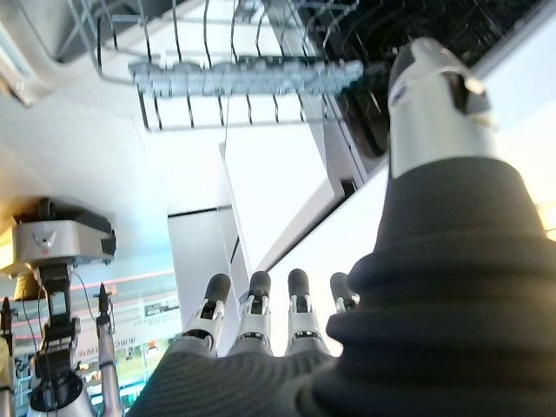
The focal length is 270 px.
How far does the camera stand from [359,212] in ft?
1.136

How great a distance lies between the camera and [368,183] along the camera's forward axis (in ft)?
1.050

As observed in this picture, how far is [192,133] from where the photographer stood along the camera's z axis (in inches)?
45.34

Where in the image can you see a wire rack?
(226, 73)

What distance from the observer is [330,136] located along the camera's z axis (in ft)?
1.274

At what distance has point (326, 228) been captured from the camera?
440mm
